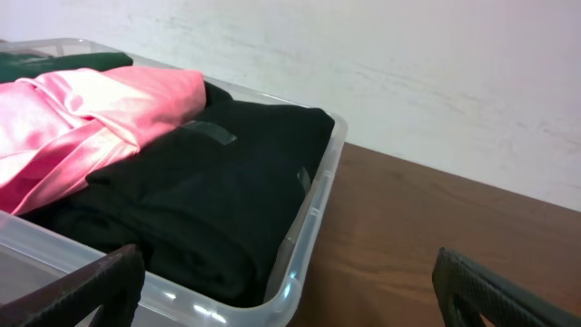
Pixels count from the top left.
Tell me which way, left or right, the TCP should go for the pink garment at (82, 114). left
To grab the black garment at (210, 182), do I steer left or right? left
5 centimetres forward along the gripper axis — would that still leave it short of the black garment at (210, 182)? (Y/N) Y.
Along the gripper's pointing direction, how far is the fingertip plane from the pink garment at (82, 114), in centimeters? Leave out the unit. 12.1
